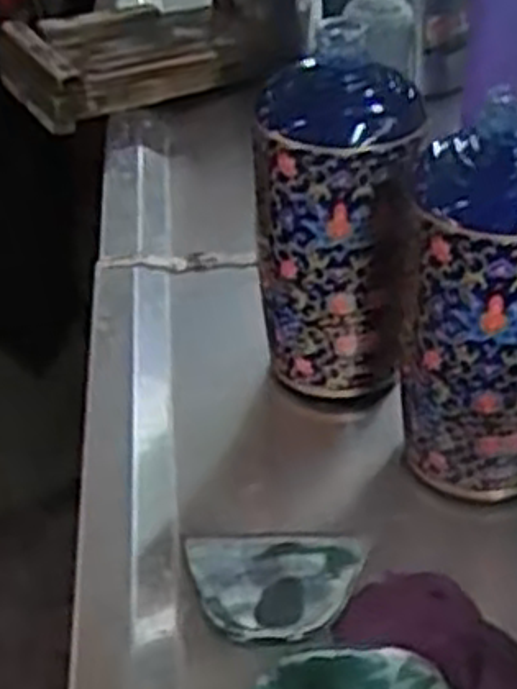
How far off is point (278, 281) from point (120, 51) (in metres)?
0.396

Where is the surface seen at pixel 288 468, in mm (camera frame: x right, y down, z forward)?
(16, 67, 590)

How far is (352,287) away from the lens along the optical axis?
52.3 cm

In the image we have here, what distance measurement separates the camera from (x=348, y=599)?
46.5cm

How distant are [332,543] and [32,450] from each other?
3.976 feet

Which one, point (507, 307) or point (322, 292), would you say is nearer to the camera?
point (507, 307)

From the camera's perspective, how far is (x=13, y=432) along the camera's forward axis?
64.24 inches

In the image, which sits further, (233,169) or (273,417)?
(233,169)

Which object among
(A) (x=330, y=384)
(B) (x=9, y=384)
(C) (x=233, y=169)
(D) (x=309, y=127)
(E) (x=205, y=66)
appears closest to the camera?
(D) (x=309, y=127)

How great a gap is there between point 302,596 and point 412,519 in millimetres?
73

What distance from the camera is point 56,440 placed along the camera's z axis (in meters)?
1.614

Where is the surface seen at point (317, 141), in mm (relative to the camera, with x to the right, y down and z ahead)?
(27, -90, 485)

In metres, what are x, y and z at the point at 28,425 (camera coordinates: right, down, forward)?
(-0.328, 0.117, 1.604)

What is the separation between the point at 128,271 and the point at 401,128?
0.781 ft

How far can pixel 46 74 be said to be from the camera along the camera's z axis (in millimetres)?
792

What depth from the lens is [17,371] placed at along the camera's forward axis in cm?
151.4

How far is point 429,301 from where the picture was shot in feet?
1.487

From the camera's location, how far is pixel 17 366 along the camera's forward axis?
150.7cm

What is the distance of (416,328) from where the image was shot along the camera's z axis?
0.472 meters

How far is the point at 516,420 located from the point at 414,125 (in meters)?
0.142

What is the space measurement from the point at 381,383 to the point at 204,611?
162mm

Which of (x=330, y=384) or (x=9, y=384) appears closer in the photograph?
(x=330, y=384)

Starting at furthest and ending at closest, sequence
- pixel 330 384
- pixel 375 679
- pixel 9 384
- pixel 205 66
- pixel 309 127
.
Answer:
pixel 9 384, pixel 205 66, pixel 330 384, pixel 309 127, pixel 375 679
